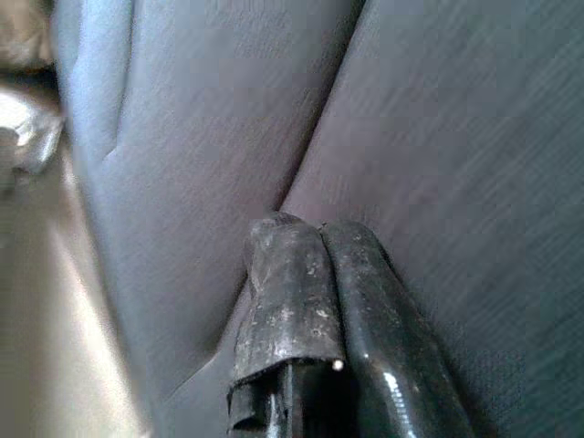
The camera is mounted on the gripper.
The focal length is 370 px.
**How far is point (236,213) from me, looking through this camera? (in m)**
0.173m

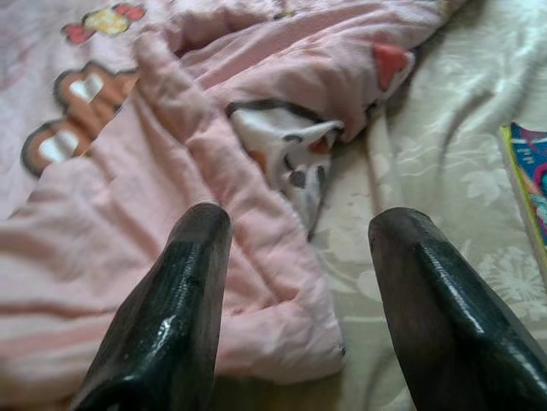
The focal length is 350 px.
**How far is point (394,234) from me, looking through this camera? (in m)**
0.088m

